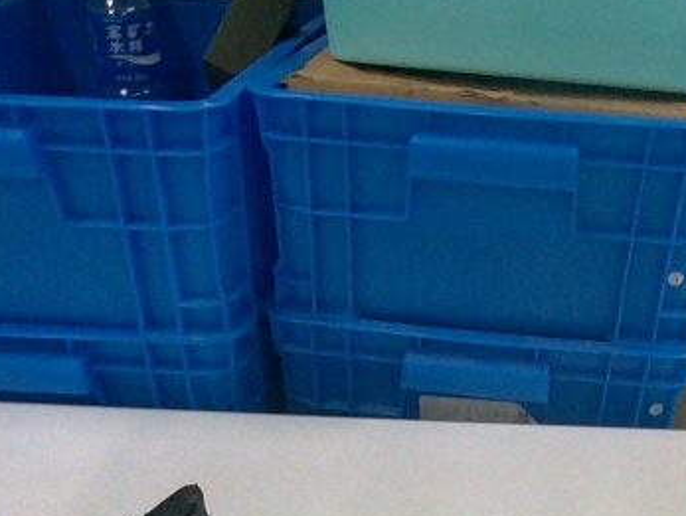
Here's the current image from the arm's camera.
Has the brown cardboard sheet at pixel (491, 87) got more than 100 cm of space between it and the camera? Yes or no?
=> no
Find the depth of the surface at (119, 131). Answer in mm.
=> 490 mm
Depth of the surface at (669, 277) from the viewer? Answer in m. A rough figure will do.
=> 0.50 m
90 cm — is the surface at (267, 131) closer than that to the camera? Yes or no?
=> yes
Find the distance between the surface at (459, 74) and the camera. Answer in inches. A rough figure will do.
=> 23 in
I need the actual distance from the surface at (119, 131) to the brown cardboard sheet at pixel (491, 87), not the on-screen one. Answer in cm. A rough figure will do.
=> 25 cm
